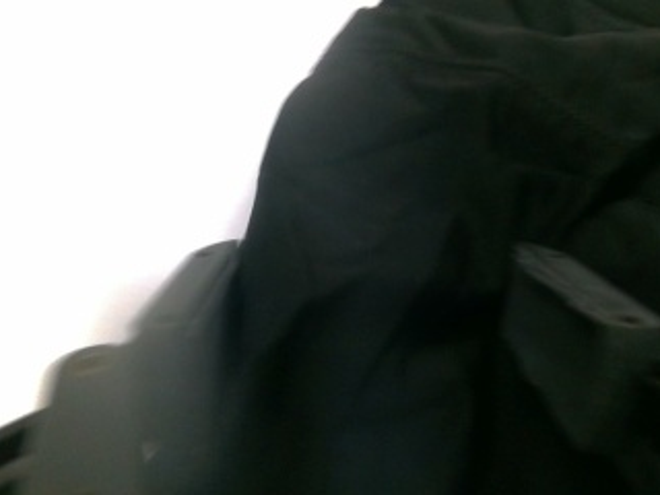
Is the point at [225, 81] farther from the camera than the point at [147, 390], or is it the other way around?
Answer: The point at [225, 81]
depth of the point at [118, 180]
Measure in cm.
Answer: 12.3 centimetres
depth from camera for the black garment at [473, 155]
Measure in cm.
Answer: 13.4 centimetres
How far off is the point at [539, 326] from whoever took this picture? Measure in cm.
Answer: 8.5 centimetres
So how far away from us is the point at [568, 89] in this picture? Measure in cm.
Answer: 14.1 centimetres
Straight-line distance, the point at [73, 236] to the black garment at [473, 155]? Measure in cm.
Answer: 11.3 centimetres
